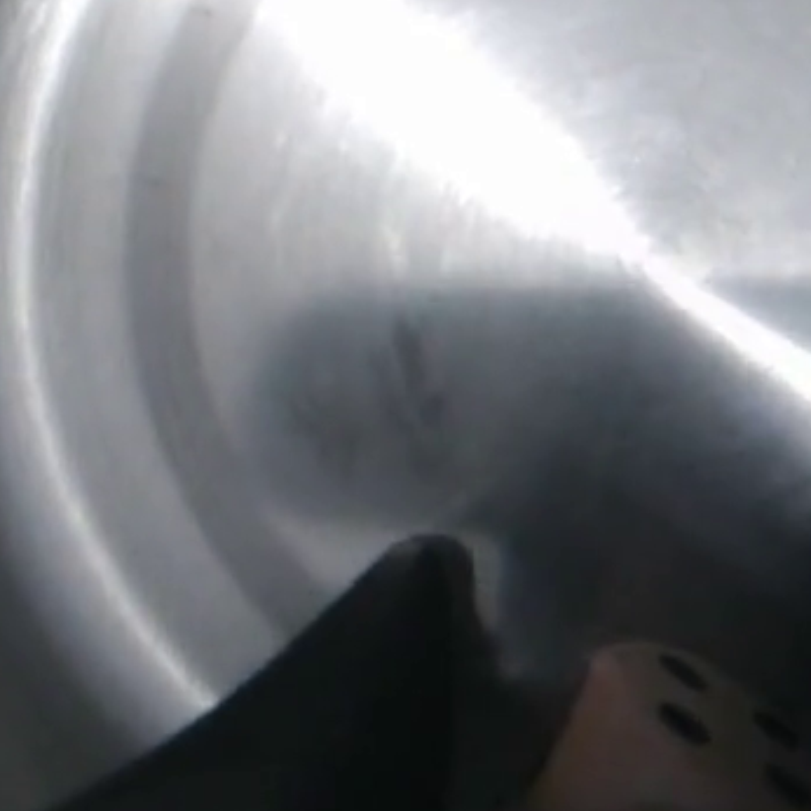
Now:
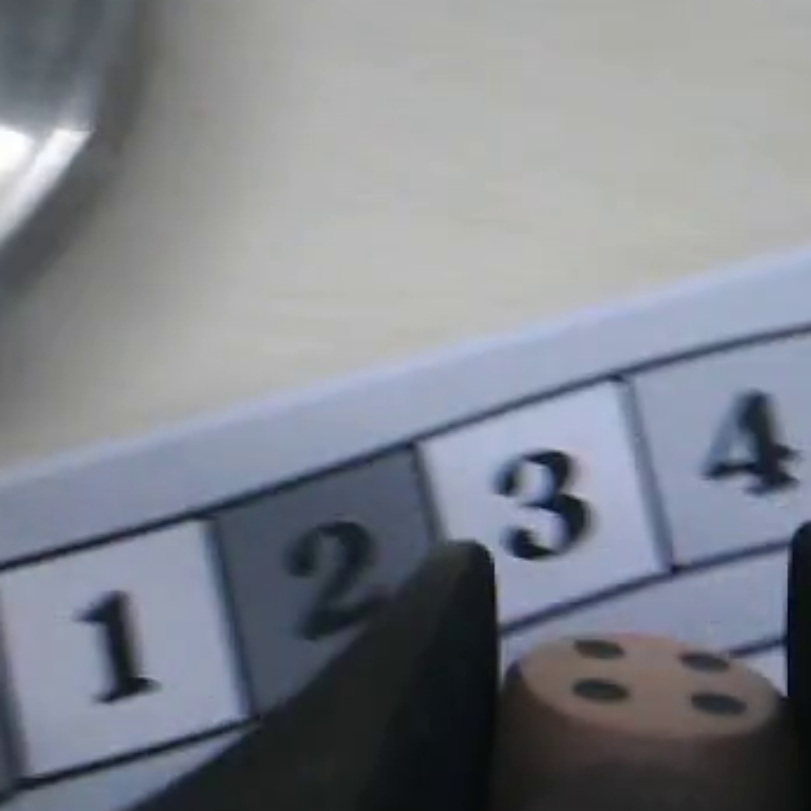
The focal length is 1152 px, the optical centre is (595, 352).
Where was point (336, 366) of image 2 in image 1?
out of view
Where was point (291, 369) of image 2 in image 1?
out of view
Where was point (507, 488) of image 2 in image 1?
out of view
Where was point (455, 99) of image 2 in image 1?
out of view
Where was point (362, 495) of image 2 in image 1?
out of view
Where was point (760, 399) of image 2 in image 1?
out of view
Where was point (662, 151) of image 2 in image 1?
out of view
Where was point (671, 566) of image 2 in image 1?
out of view
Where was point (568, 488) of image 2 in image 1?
out of view
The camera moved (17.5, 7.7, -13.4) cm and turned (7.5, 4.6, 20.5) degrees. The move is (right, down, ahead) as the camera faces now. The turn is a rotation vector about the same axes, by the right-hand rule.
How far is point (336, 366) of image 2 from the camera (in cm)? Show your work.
Match in image 1: out of view, so can't triangulate
Estimated depth ~ 25.3 cm
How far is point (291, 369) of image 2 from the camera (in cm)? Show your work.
Match in image 1: out of view, so can't triangulate
Estimated depth ~ 25.3 cm
